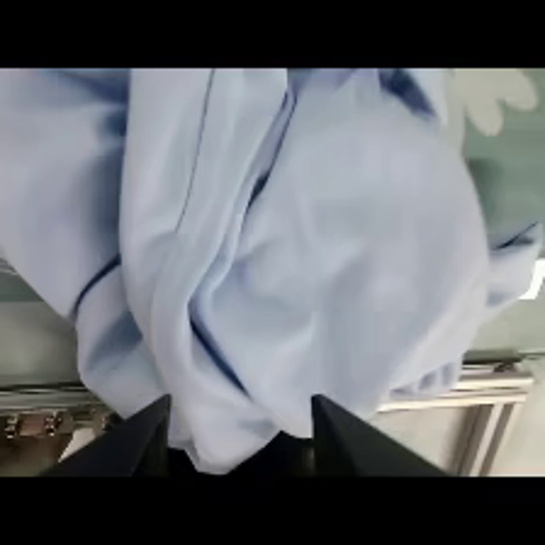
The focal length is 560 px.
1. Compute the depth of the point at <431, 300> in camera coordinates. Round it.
14in.
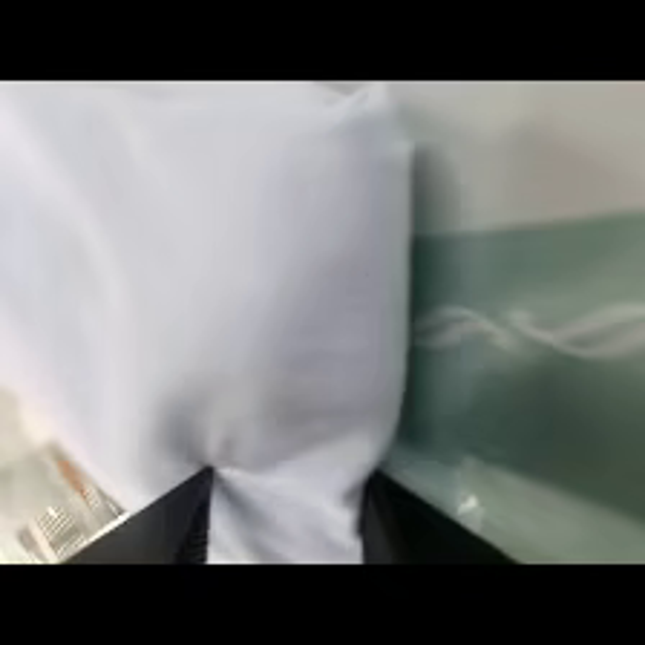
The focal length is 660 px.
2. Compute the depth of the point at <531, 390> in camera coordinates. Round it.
5in.
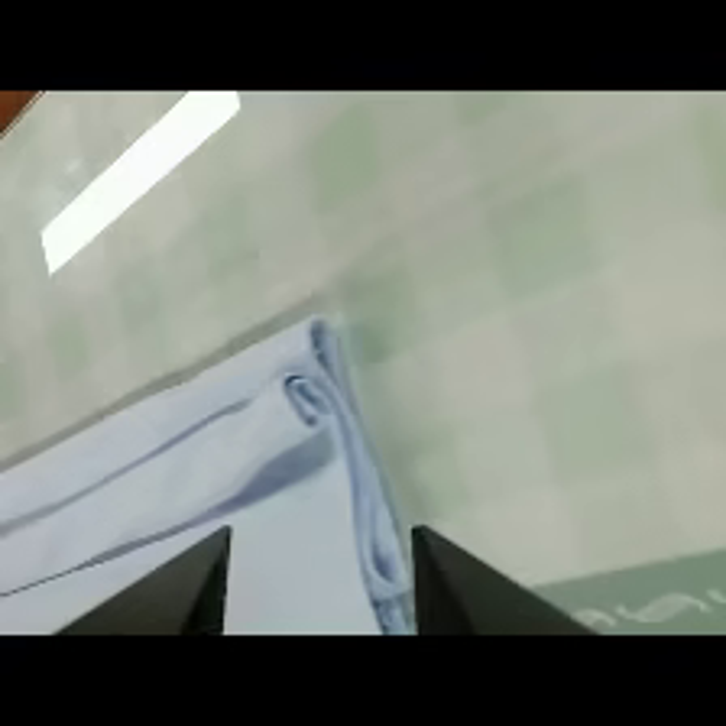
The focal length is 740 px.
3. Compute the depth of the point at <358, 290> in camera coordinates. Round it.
14in.
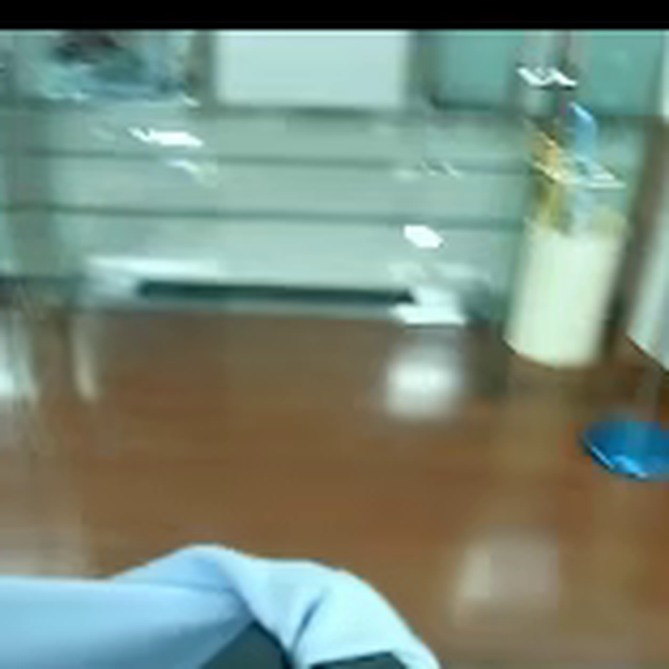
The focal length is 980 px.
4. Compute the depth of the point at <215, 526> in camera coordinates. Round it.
43in.
